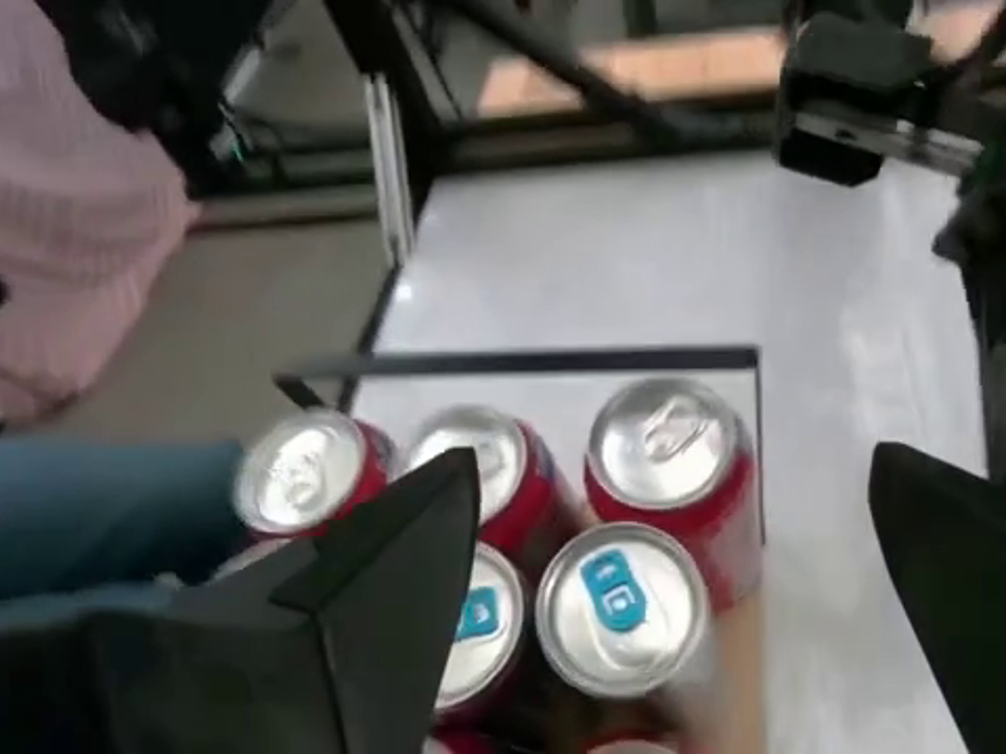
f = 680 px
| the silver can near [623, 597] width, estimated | 0.06 m |
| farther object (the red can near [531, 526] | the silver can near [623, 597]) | The red can |
